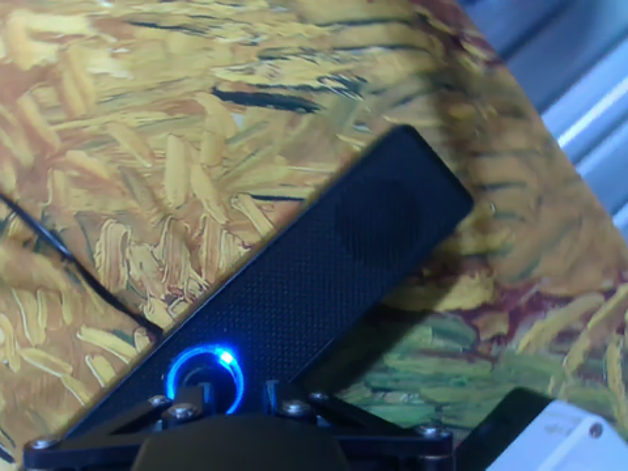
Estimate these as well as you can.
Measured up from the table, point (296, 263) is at 0.054 m.
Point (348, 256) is 0.053 m above the table.
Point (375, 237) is 0.054 m above the table.
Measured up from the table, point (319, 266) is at 0.054 m.
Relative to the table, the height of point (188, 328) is 0.055 m.
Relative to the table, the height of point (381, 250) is 0.053 m.
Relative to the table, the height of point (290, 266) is 0.054 m.
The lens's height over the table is 0.328 m.
